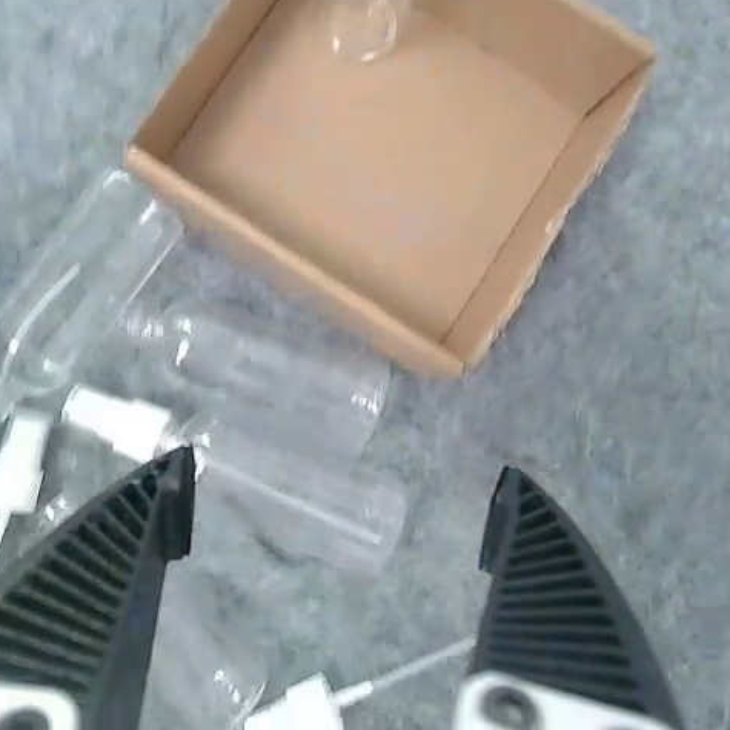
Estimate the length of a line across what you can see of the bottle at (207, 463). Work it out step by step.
Real size ≈ 15.9 cm
Endpoints: (65, 403), (396, 543)
Size in pixels = sqrt((396 - 65)^2 + (543 - 403)^2) = 359 px
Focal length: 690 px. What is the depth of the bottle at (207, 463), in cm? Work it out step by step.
Depth = focal length * real size / size in pixels = 690 * 15.9 / 359 = 30.6 cm
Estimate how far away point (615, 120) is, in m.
0.292
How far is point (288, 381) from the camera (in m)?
0.317
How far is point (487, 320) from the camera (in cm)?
28.2
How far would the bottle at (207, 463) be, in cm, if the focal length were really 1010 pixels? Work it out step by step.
Depth = focal length * real size / size in pixels = 1010 * 15.9 / 359 = 44.7 cm
